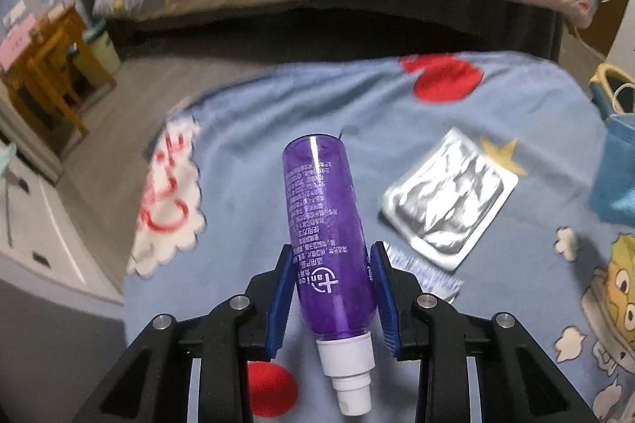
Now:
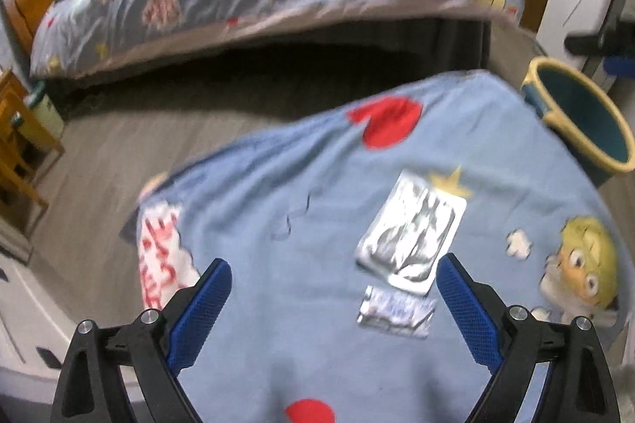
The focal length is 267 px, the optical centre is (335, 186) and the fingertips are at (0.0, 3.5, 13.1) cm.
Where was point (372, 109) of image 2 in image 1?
[429, 63]
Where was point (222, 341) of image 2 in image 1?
[199, 270]
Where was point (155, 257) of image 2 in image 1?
[163, 170]
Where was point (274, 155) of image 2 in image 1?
[314, 87]
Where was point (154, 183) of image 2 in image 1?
[185, 101]
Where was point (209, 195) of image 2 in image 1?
[235, 114]
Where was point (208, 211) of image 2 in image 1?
[229, 131]
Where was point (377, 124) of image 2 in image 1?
[432, 78]
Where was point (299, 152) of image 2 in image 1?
[342, 87]
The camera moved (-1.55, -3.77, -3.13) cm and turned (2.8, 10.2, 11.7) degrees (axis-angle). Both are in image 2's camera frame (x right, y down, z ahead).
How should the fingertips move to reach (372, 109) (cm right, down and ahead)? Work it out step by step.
Same point in image 1: (429, 63)
Lens distortion: too large to triangulate
Depth by eye ≈ 27.9 cm
Right of the camera ≈ 4.1 cm
Down from the camera ≈ -8.4 cm
Offset = (right, down, depth) − fingertips = (4.1, -8.4, 27.9) − (0.0, 3.5, 13.1) = (4.1, -11.9, 14.8) cm
Between the fingers? no
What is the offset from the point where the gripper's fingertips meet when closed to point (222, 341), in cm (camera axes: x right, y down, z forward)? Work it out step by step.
Same point in image 1: (199, 270)
Lens distortion: too large to triangulate
Depth by eye ≈ 17.0 cm
Right of the camera ≈ -8.8 cm
Down from the camera ≈ 12.2 cm
Offset = (right, down, depth) − fingertips = (-8.8, 12.2, 17.0) − (0.0, 3.5, 13.1) = (-8.8, 8.7, 3.9) cm
Between the fingers? no
